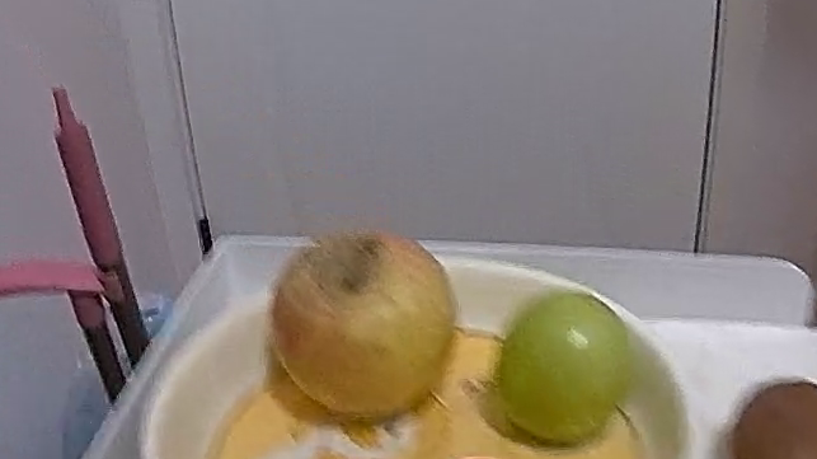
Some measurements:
### How wide is the green fruit at pixel (566, 356), for grasping purposes? In cm, please.
4.9cm

### How far off is the kiwi from whoever took this picture? In cm, please.
32.8cm

